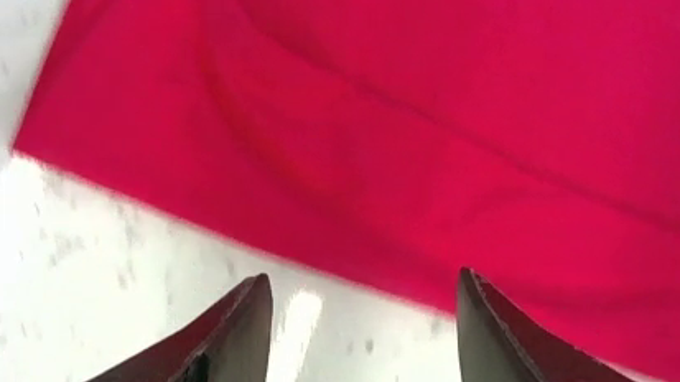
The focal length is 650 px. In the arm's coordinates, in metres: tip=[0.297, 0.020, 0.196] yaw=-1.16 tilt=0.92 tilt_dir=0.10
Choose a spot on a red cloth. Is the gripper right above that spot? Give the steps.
Red cloth: at (404, 46)
Going straight down, the gripper lands at: (231, 238)
Gap right in the image ~ 0.093 m
Gap up in the image ~ 0.101 m
Image right, in the arm's axes = (cos(yaw), sin(yaw)) = (cos(-1.16), sin(-1.16)) = (0.399, -0.917)
Image up, in the arm's axes = (-sin(yaw), cos(yaw)) = (0.917, 0.399)
Move = gap right * image right + gap up * image up = 0.093 * (0.399, -0.917) + 0.101 * (0.917, 0.399) = (0.130, -0.045) m
Target = tip + move = (0.297, 0.020) + (0.130, -0.045) = (0.427, -0.025) m
Length of the move = sqrt(0.130**2 + (-0.045)**2) = 0.138 m
Lined up (within 0.02 m)? 0.138 >= 0.02, so no
